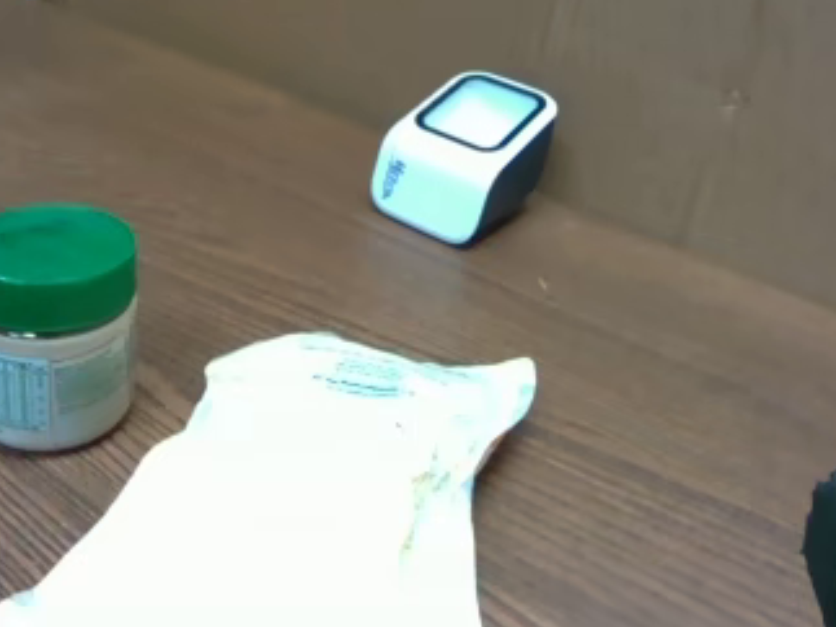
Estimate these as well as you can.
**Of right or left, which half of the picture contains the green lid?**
Left

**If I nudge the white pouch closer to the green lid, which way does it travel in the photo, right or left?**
Left

